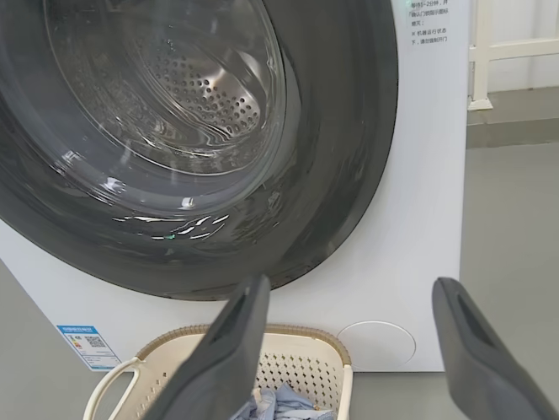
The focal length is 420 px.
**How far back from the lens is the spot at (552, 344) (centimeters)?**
Around 53.7 cm.

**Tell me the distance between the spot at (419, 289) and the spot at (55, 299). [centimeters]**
I get 48.2 cm.

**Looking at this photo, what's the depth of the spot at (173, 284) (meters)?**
That's 0.483 m.

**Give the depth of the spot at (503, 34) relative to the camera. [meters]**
Close to 1.060 m.

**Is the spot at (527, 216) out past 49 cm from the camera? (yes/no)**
Yes

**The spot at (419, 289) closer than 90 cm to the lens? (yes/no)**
Yes

